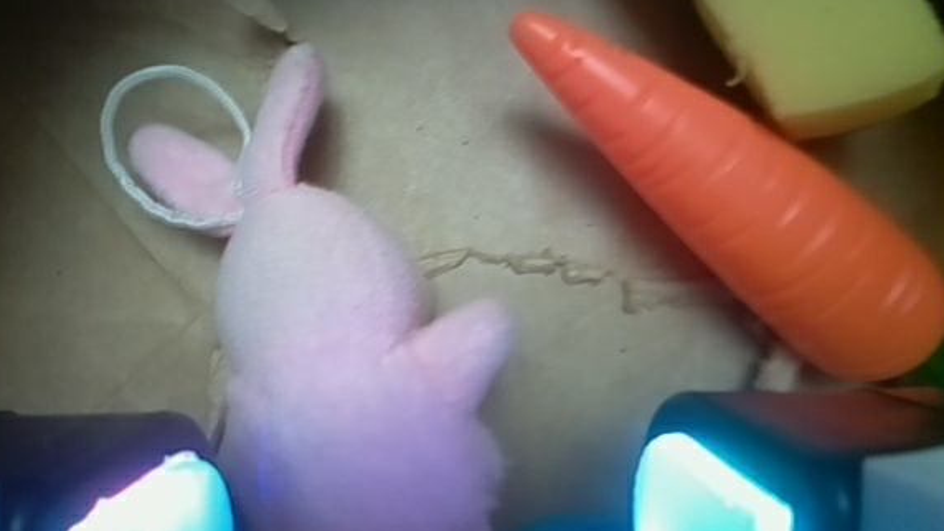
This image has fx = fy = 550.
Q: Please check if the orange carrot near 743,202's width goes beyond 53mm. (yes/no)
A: no
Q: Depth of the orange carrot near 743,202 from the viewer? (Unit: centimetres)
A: ~8.7cm
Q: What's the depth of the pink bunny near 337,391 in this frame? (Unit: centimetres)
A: ~7.9cm
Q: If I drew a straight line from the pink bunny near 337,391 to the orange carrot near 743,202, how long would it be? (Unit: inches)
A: ~2.8in
